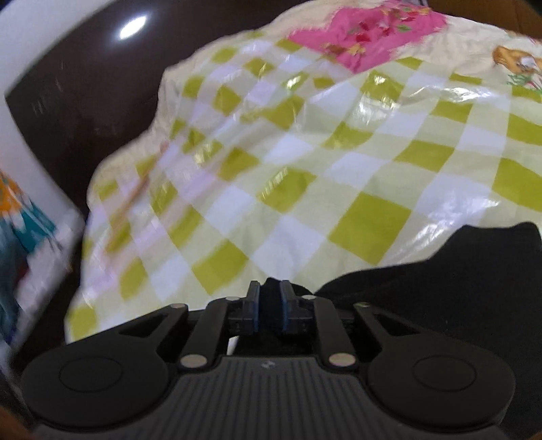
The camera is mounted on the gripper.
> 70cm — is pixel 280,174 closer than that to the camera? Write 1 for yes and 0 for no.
1
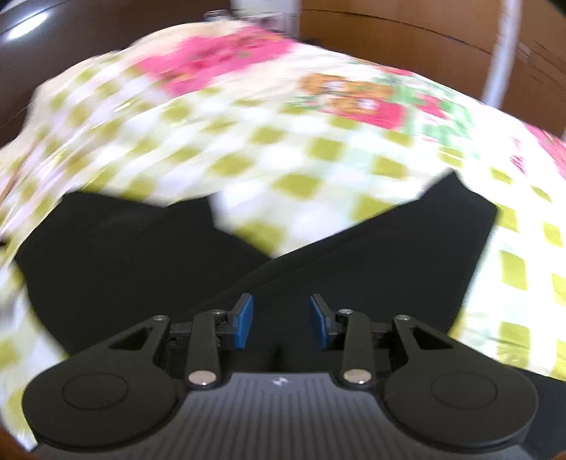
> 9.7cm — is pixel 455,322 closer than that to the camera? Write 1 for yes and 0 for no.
0
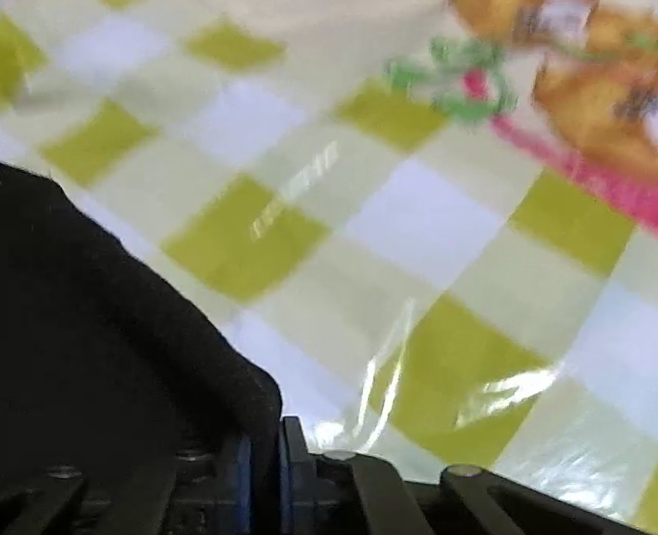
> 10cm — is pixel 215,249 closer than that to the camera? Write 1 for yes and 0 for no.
0
